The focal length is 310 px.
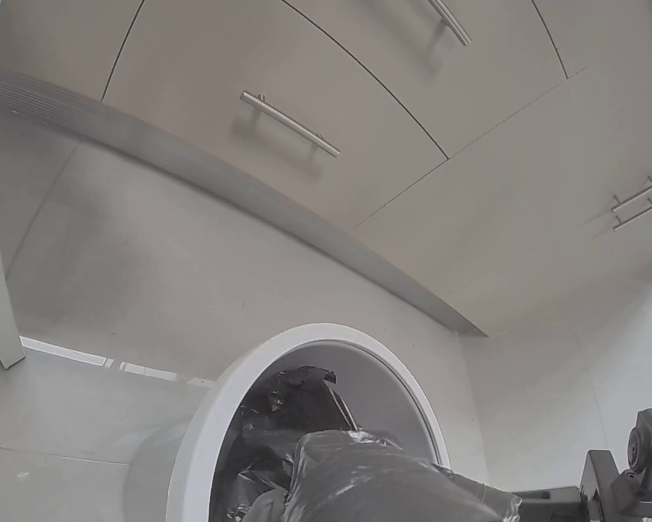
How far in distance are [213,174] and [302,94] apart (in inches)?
9.02

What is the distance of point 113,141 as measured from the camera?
0.446 meters

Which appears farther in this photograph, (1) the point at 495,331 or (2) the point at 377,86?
(1) the point at 495,331

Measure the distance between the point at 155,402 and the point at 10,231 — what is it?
285 mm

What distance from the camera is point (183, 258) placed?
0.445m

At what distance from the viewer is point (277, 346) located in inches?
6.28

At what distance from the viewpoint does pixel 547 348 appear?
904 millimetres

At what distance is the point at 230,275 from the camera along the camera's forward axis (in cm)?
49.4

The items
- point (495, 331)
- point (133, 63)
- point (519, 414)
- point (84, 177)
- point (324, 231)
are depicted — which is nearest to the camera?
point (133, 63)

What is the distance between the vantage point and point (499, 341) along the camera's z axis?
1.033 metres

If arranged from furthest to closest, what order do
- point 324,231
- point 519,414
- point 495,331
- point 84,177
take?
point 495,331 → point 519,414 → point 324,231 → point 84,177

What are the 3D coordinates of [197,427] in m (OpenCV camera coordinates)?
(-0.053, 0.068, 0.110)

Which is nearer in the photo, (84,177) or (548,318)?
(84,177)

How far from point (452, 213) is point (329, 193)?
238mm

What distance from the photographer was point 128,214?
0.414 metres

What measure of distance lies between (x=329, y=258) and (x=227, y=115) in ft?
1.353

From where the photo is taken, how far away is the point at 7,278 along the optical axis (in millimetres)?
247

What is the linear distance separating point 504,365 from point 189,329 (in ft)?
3.406

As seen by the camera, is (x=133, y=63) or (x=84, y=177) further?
(x=84, y=177)

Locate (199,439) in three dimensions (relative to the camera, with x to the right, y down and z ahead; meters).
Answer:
(-0.050, 0.069, 0.103)

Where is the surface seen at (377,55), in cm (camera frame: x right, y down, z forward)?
(6.7, -25.2, 36.6)

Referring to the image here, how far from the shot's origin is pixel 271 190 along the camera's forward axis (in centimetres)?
57.8

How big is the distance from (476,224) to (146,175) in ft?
2.002
